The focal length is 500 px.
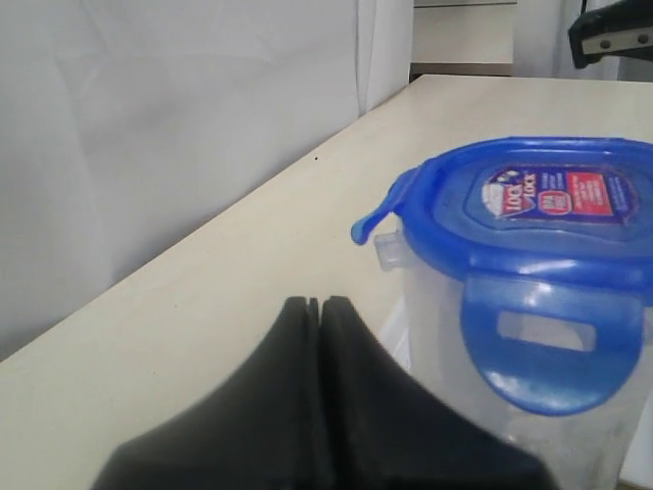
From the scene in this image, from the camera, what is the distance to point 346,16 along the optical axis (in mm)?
717

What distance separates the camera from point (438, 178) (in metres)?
0.16

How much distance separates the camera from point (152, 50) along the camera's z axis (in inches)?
17.84

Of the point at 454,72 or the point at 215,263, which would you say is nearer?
the point at 215,263

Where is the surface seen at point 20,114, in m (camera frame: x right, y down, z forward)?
(-0.219, -0.078, 0.367)

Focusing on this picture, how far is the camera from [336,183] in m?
0.58

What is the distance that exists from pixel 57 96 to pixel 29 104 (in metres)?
0.02

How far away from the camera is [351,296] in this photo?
0.39m

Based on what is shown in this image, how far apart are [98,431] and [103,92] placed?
0.26 m

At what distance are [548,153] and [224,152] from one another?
430mm

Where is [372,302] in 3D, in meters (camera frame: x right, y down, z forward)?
(0.037, 0.062, 0.385)

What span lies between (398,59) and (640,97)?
0.37 m

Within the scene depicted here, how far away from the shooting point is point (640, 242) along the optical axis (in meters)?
0.12

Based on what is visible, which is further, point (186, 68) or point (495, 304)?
point (186, 68)

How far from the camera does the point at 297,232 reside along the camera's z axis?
493 mm

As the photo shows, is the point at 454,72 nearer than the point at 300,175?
No

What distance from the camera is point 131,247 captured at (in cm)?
46.7

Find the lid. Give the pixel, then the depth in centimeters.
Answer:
(541, 199), 13.8 centimeters
